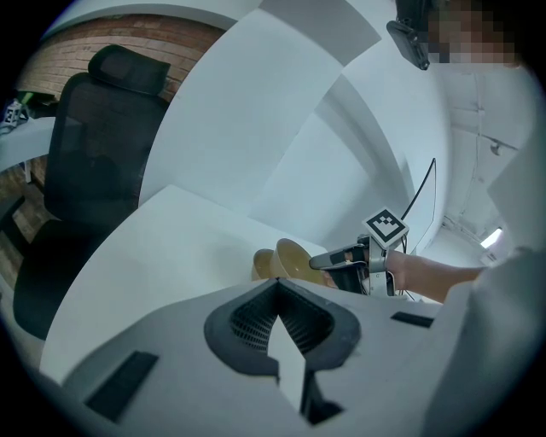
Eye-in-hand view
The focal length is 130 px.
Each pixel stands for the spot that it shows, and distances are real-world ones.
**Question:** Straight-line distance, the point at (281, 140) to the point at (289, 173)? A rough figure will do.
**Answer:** 10 inches

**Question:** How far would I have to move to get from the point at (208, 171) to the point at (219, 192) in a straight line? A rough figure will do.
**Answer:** 3 inches

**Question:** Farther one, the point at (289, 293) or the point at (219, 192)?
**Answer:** the point at (219, 192)

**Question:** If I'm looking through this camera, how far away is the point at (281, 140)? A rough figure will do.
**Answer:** 15 inches

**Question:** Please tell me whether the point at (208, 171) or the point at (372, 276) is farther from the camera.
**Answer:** the point at (208, 171)

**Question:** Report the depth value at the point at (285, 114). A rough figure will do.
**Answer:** 14 inches

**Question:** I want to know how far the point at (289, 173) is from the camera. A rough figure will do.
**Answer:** 25 inches

